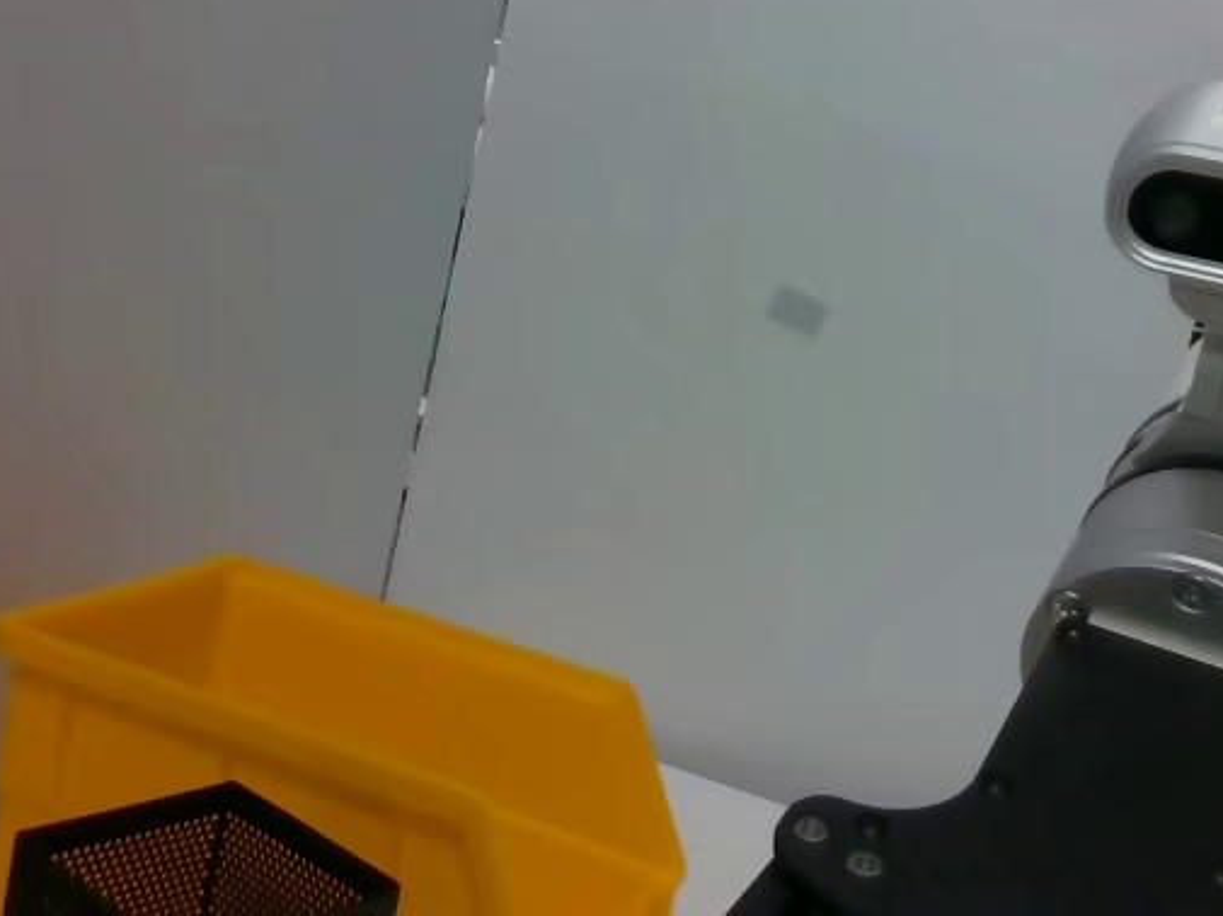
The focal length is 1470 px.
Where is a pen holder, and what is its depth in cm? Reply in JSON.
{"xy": [204, 859], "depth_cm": 42.2}
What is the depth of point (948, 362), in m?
0.79
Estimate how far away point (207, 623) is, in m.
0.58
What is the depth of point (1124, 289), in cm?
76.9
